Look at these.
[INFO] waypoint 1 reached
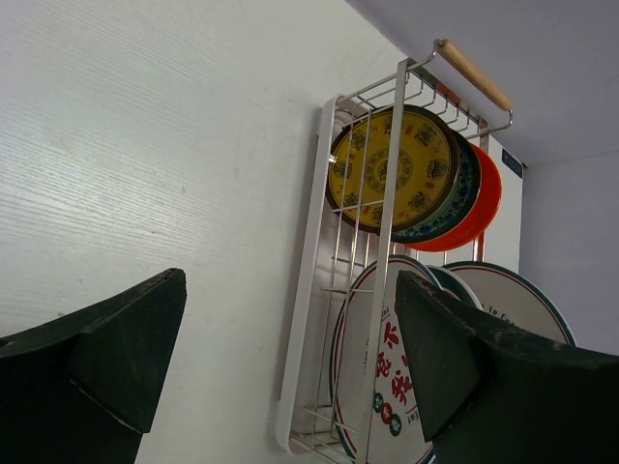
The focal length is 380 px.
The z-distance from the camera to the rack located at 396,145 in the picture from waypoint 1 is 14.3 inches.
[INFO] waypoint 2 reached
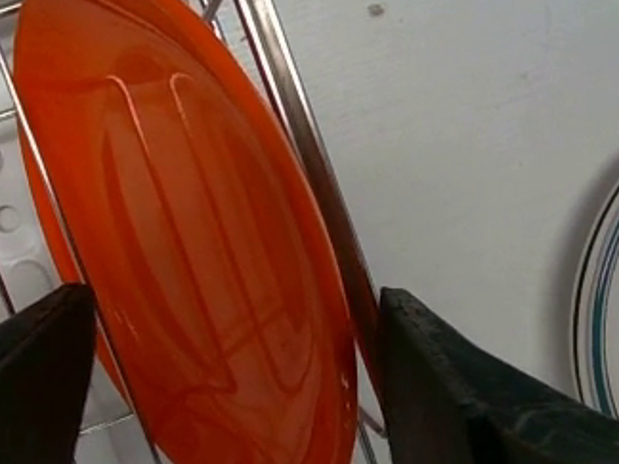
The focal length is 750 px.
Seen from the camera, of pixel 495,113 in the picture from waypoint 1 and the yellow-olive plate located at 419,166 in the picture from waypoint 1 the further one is pixel 495,113 in the picture from waypoint 1.
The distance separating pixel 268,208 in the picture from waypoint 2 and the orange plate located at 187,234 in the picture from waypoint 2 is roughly 1.1 inches.
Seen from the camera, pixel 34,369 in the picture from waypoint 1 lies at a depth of 2.6 inches.
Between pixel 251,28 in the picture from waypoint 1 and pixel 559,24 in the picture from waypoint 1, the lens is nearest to pixel 251,28 in the picture from waypoint 1.
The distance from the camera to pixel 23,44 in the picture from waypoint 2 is 7.3 inches.
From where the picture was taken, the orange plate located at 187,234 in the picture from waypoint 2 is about 6.4 inches away.
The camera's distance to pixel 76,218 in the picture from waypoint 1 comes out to 12.6 inches.
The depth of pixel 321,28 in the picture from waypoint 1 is 20.2 inches.
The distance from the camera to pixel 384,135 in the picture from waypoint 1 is 17.1 inches.
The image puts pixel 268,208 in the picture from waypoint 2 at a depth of 5.6 inches.
